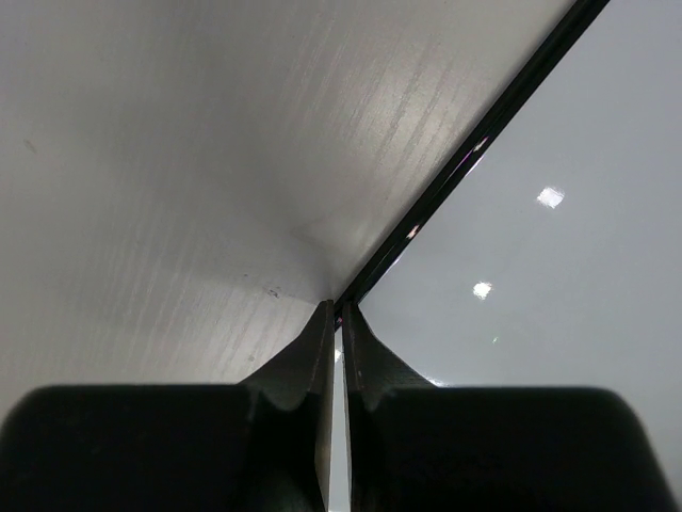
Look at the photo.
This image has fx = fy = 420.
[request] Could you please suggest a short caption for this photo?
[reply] Gripper above a dark diagonal strip
[request] Which is closer to the camera if you compare the spot at pixel <428, 253> and the spot at pixel <601, 308>?
[reply] the spot at pixel <428, 253>
[request] What is the distance between the spot at pixel <436, 259> and the board @ <553, 266>, measured point to point?
[reply] 4.7 centimeters
[request] What's farther from the viewpoint: the spot at pixel <39, 136> or the board @ <553, 266>?
[reply] the board @ <553, 266>
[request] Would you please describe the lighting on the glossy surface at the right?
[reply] Overhead light seems to reflect off it as small, bright white spots.
[request] What's the depth of the spot at pixel <296, 291> in this frame?
[reply] 15.0 centimeters
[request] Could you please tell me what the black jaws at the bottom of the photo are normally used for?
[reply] They are normally used for gripping and holding objects.
